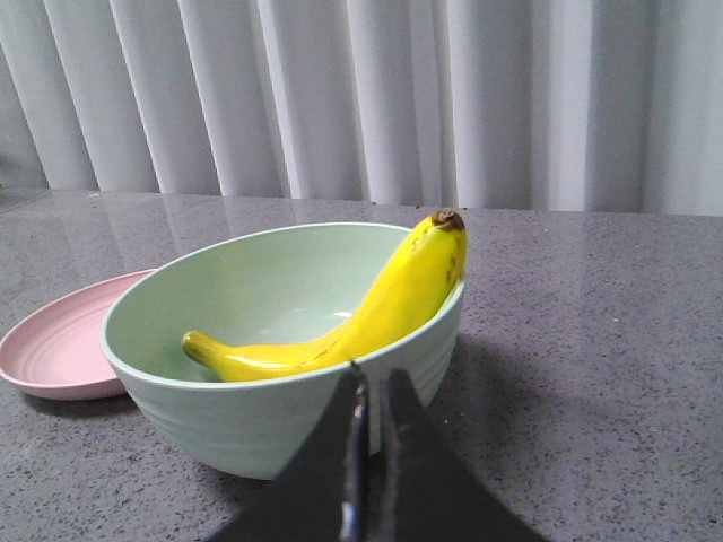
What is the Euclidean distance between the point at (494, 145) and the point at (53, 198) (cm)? 83.7 cm
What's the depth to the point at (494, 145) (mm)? 679 mm
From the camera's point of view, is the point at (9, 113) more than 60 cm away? Yes
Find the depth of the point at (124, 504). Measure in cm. 30.1 cm
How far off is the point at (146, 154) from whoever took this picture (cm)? 92.7 cm
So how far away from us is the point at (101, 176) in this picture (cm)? 97.2 cm
